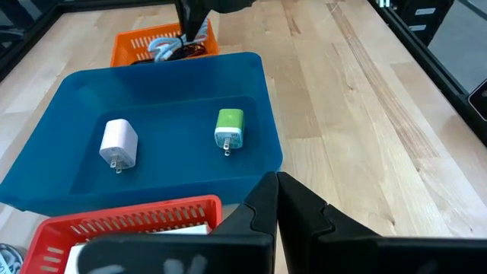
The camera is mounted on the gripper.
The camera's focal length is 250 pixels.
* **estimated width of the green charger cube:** 33 mm
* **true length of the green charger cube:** 56 mm
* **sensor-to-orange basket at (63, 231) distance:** 207 mm
